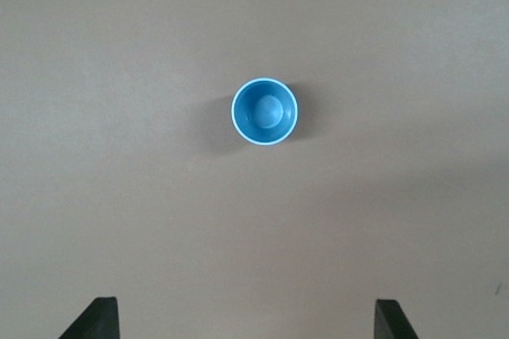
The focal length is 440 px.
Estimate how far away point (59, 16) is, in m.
0.593
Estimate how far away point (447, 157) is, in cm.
62.4
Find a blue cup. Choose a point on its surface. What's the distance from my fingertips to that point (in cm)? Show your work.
Where the fingertips would meet: pixel (246, 325), depth ≈ 16.4 cm
Blue cup: pixel (266, 111), depth ≈ 58.7 cm
Forward = object depth - fingertip depth = 58.7 - 16.4 = 42.3 cm
Right of the fingertips ≈ 0.0 cm
Down from the fingertips ≈ -12.8 cm
Straight-line distance = sqrt(forward^2 + right^2 + down^2) = sqrt(42.3^2 + 0.0^2 + (-12.8)^2) = 44.2 cm
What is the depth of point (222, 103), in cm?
61.0
